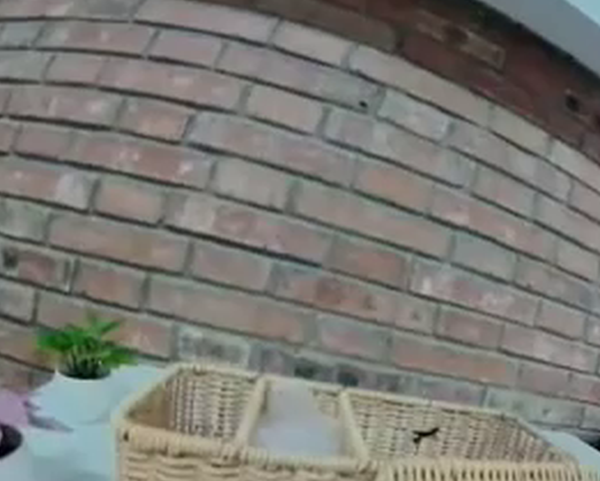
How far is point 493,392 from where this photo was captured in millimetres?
466

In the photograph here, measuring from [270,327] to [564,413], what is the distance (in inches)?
21.42

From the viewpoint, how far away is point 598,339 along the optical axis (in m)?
0.46

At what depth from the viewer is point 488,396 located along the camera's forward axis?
1.528 feet

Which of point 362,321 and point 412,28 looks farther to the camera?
point 412,28

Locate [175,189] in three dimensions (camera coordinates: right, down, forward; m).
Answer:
(-0.172, -0.072, 0.535)

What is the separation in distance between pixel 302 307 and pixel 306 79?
1.078 ft

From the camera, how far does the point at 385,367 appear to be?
0.48m

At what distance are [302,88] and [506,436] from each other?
20.90 inches

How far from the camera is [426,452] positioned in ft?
0.84

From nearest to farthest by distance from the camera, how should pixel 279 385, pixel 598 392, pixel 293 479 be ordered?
pixel 293 479 < pixel 279 385 < pixel 598 392

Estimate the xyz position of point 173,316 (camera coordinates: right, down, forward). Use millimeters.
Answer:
(-179, 96, 515)

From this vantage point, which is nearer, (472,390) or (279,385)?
(279,385)

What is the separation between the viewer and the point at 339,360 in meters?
0.49

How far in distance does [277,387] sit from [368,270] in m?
0.28

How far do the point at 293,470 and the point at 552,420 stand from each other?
575 millimetres

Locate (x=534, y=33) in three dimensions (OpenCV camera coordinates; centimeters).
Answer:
(36.9, -41.5, 53.4)

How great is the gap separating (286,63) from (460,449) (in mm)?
564

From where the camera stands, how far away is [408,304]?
49.4 cm

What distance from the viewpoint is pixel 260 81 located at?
0.55 metres

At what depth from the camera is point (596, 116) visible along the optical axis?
1.679 feet

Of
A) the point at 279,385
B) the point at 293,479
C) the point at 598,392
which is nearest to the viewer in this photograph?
the point at 293,479

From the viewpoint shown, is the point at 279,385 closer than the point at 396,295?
Yes
